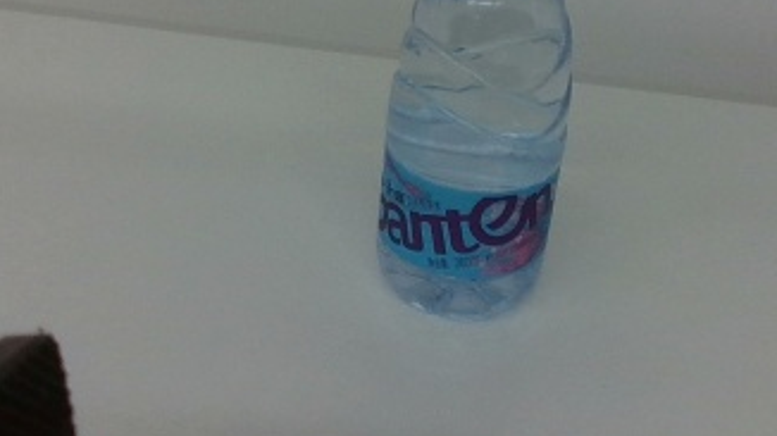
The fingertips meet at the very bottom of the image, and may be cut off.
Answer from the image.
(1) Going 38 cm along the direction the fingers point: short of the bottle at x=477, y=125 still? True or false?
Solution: False
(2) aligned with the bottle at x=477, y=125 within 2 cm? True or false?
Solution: False
